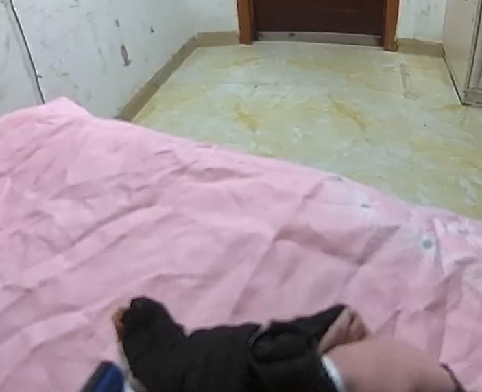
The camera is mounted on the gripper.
Of the spot at 392,121 and the spot at 360,210, the one sitting further away is the spot at 392,121.
In this image, the spot at 195,48 is behind the spot at 40,281 by roughly 229.6 centimeters.
Of the spot at 302,200 and the spot at 73,68, nearest the camera position is the spot at 302,200.
Measured point to point, the spot at 360,210 and the spot at 40,281 are 13.8 centimeters apart.
